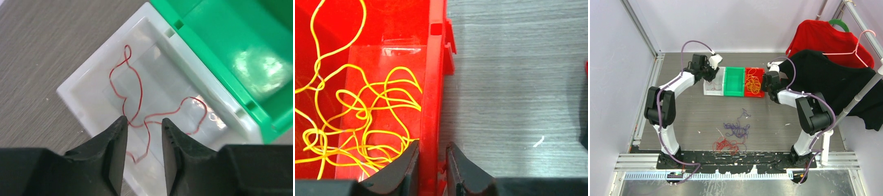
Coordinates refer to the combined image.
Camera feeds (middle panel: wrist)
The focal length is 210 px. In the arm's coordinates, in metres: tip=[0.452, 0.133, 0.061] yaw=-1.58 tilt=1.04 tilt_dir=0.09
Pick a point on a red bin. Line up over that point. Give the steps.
Red bin: at (427, 98)
Spot straight below the gripper: (432, 145)
Gap right in the image: about 0.003 m
Gap up in the image: about 0.027 m
Image right, in the arm's axes = (cos(yaw), sin(yaw)) = (cos(-1.58), sin(-1.58)) = (-0.009, -1.000)
Image up, in the arm's axes = (-sin(yaw), cos(yaw)) = (1.000, -0.009)
Move = gap right * image right + gap up * image up = 0.003 * (-0.009, -1.000) + 0.027 * (1.000, -0.009) = (0.027, -0.003) m
Goal = tip + move = (0.452, 0.133) + (0.027, -0.003) = (0.479, 0.130) m
Distance to move = sqrt(0.027^2 + (-0.003)^2) = 0.027 m
Lined up already (within 0.02 m)? 0.027 >= 0.02, so no
